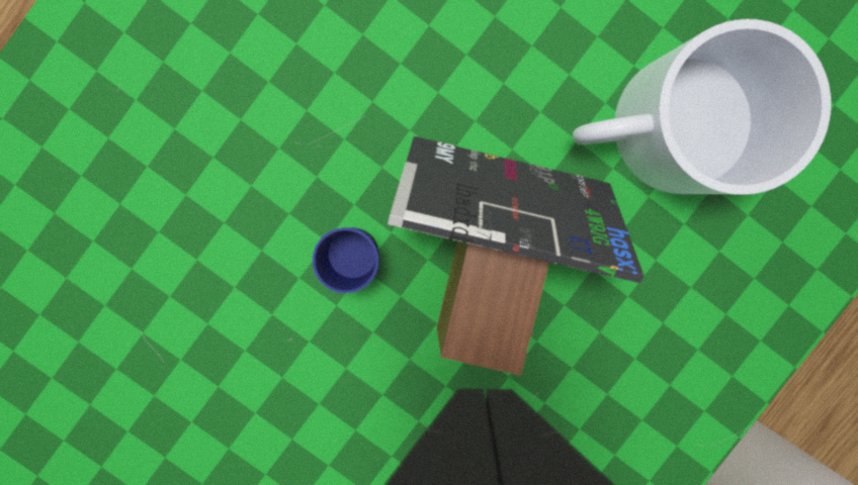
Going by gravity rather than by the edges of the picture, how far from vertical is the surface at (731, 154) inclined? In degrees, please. 90
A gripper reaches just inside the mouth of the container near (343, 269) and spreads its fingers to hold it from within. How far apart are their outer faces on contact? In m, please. 0.035
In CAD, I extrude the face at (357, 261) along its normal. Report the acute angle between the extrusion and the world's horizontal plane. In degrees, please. 90
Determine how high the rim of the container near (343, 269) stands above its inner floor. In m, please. 0.041
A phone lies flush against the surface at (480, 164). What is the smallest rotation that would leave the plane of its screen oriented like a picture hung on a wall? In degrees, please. 28
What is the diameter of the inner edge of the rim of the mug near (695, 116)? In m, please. 0.081
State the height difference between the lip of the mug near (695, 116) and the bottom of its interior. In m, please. 0.069
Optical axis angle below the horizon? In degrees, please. 86
